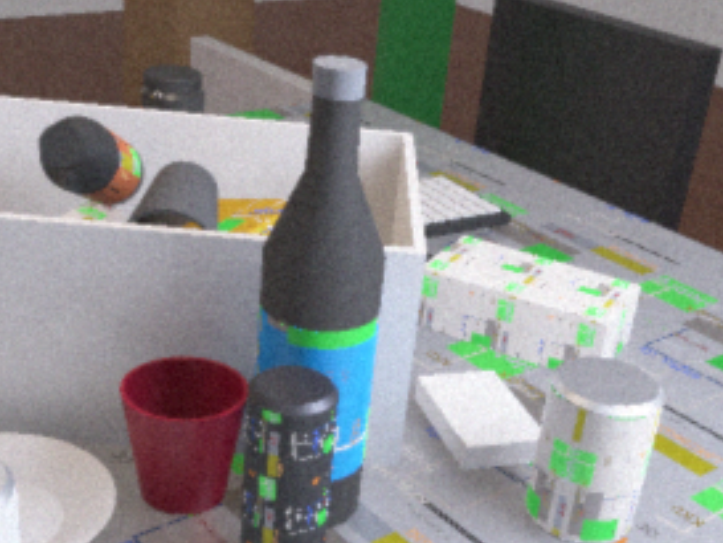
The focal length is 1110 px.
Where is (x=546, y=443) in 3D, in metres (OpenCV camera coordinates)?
(0.123, 0.114, 0.729)

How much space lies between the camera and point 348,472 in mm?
719

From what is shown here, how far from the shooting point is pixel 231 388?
74.8cm

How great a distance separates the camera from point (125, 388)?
2.359 feet

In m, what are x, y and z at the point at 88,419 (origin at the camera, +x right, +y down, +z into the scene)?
(-0.196, 0.107, 0.789)

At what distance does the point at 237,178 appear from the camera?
3.218 ft

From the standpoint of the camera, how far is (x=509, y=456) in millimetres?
815

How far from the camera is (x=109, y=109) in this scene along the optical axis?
956 millimetres

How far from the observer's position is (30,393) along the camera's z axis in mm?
780

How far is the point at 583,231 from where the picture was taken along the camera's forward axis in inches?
49.95

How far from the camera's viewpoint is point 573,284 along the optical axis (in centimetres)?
98.9
